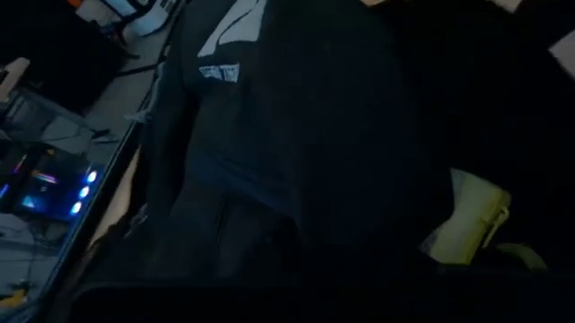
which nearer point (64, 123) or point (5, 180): point (5, 180)
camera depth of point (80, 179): 2.03 metres
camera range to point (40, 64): 2.55 metres
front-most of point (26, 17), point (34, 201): point (34, 201)
